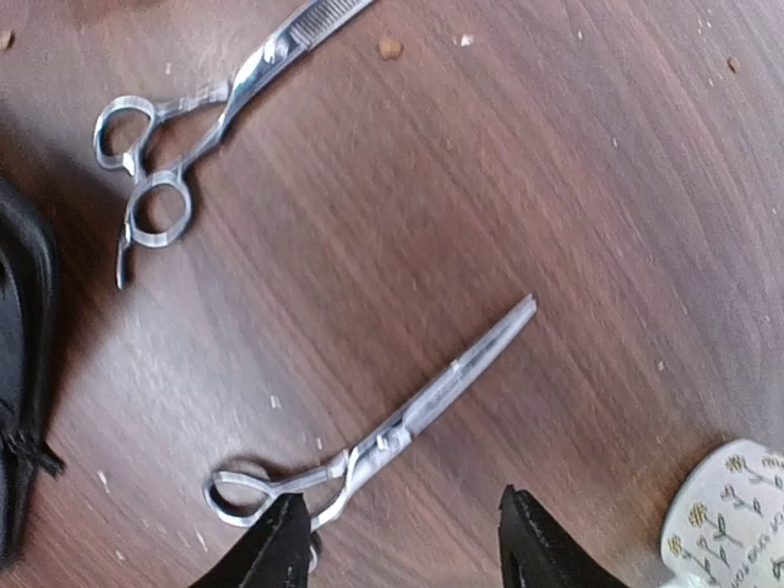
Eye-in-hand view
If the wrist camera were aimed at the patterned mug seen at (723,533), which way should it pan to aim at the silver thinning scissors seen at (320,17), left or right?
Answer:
left
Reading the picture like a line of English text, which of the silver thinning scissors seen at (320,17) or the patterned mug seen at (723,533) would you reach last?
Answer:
the patterned mug
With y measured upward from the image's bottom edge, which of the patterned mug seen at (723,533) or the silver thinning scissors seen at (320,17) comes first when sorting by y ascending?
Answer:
the patterned mug
